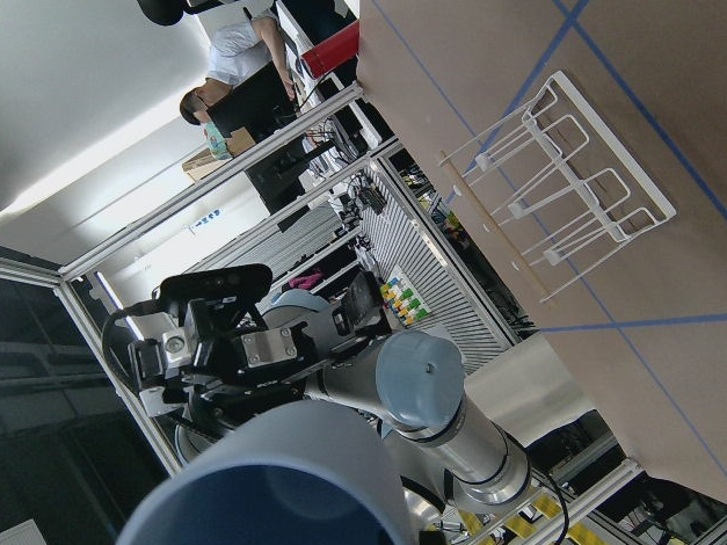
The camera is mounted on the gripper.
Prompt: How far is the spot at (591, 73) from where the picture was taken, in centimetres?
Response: 62.1 cm

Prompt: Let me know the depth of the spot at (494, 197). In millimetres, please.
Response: 1089 mm

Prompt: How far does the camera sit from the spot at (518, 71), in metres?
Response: 0.747 m

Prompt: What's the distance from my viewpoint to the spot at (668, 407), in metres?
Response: 0.970 m

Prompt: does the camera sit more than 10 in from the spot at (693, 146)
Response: Yes

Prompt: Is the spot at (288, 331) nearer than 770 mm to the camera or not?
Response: Yes

